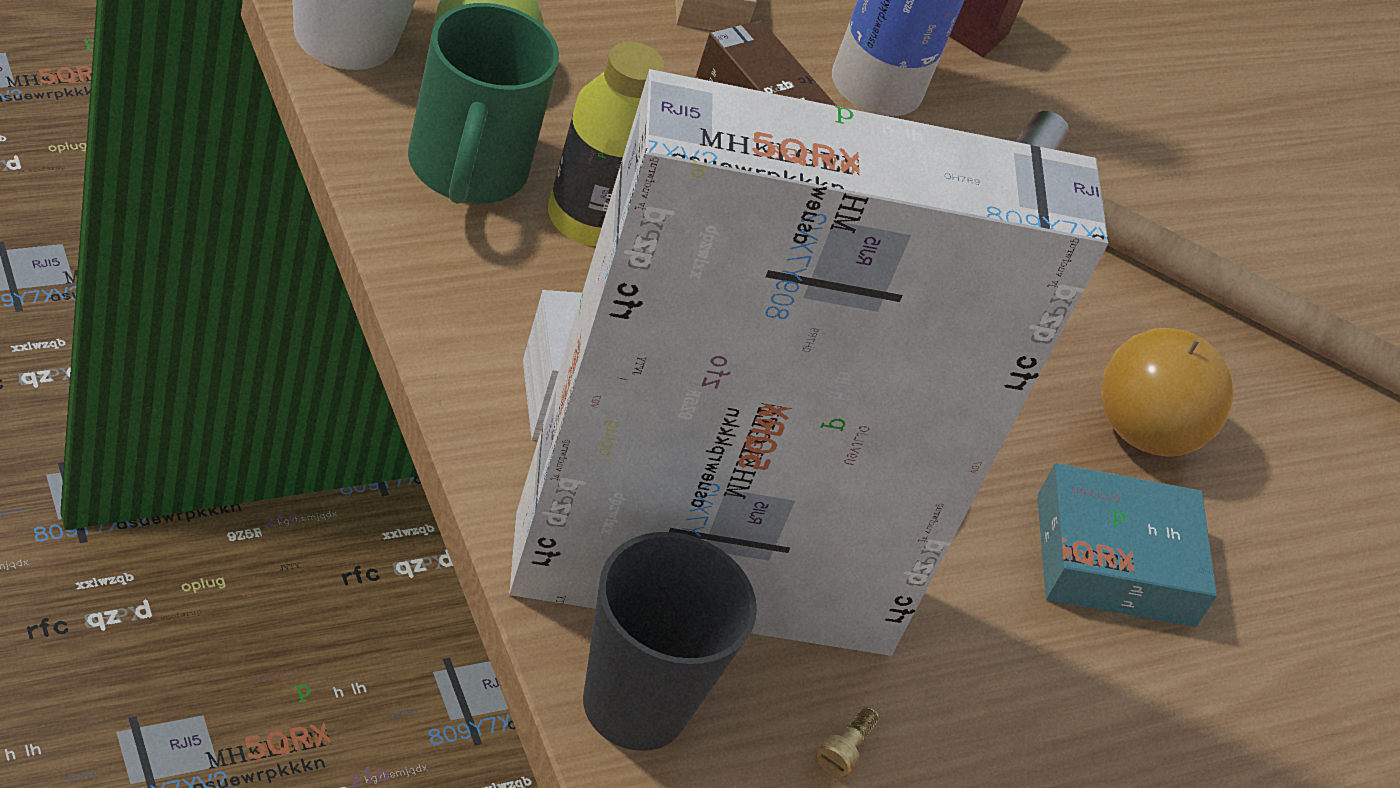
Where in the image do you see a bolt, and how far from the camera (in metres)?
(846, 745), 1.120 metres

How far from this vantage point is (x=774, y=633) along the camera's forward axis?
1173 mm

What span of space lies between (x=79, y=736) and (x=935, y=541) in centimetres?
116.0

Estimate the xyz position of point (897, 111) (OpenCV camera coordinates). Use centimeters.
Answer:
(12.2, -17.5, 146.4)

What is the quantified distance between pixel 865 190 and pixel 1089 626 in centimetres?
37.0

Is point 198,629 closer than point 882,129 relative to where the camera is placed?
No

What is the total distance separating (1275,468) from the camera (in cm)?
134.3

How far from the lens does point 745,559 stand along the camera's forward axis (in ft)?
3.705

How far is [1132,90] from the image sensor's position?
1.543 m

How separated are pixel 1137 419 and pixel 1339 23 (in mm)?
499

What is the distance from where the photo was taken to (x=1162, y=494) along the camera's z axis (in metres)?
1.265

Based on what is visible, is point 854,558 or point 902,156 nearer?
point 902,156

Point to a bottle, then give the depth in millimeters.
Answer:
(599, 142), 1272 millimeters

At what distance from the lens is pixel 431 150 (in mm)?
1308

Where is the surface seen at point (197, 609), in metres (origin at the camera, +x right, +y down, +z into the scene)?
(-0.460, 0.197, 2.166)

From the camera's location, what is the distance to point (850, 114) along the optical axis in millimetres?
982

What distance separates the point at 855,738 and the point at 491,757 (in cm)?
105.4

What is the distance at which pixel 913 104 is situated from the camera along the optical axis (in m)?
1.467

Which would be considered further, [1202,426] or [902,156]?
[1202,426]
